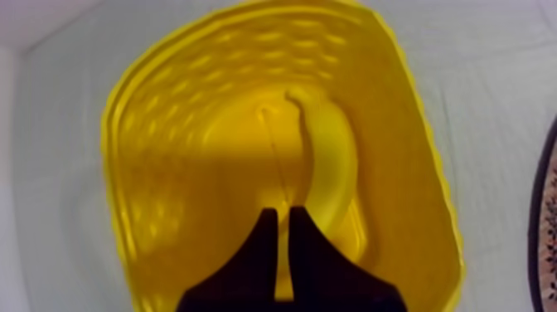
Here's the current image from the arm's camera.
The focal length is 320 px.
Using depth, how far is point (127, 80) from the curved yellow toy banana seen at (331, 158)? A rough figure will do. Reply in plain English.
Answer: roughly 0.15 meters
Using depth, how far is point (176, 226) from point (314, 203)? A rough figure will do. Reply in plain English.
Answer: roughly 0.11 meters
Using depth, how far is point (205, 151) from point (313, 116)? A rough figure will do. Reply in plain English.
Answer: roughly 0.09 meters
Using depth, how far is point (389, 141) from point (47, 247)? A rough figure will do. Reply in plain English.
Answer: roughly 0.40 meters
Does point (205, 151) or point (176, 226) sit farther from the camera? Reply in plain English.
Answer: That's point (205, 151).
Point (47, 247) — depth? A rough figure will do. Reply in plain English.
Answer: I'd say 0.32 meters.
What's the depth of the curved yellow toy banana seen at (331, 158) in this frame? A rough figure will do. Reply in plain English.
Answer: Maybe 0.24 meters.
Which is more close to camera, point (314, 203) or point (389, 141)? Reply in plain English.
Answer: It looks like point (389, 141) is nearer.
